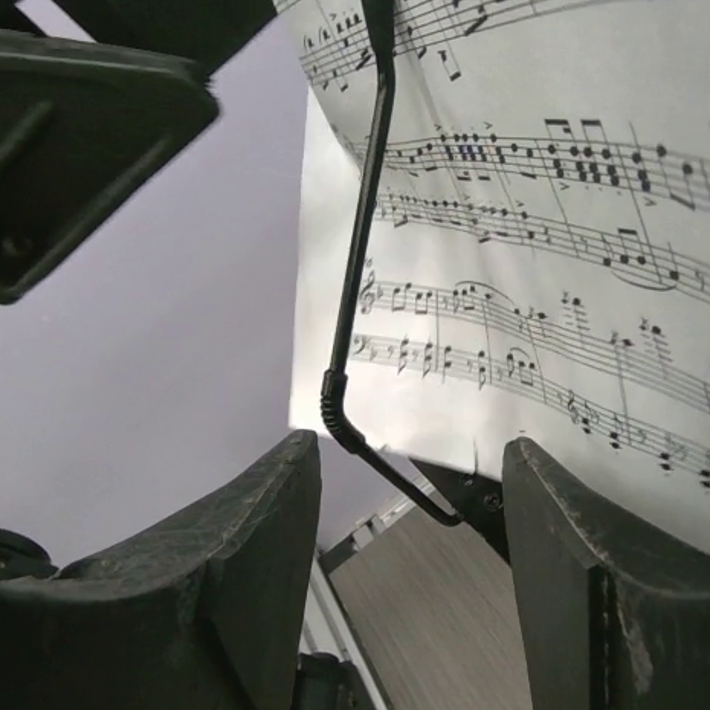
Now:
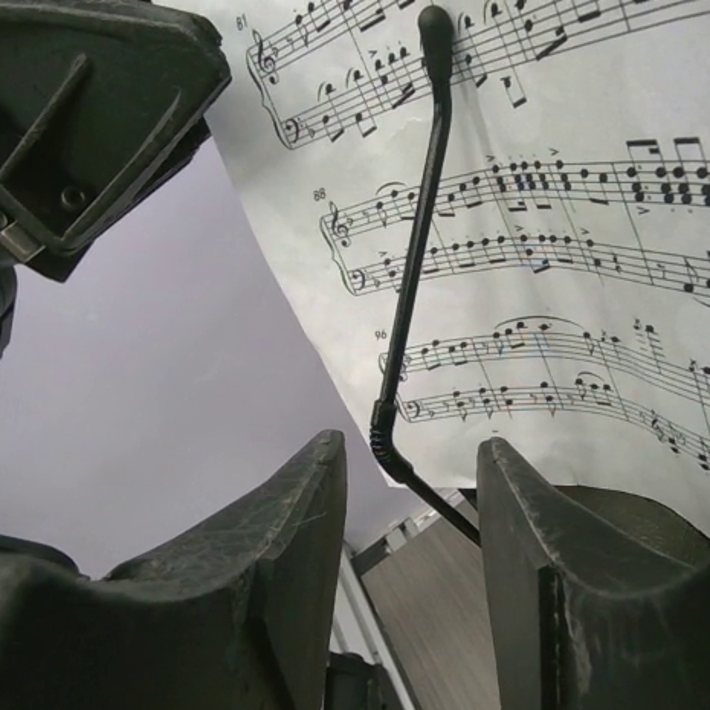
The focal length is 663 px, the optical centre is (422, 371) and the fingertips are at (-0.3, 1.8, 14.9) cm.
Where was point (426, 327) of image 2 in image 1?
[389, 283]
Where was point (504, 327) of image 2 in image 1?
[461, 287]
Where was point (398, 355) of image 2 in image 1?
[348, 319]
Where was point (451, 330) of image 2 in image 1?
[409, 288]
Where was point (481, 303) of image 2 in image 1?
[438, 264]
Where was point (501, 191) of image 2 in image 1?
[450, 159]
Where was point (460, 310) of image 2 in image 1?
[419, 270]
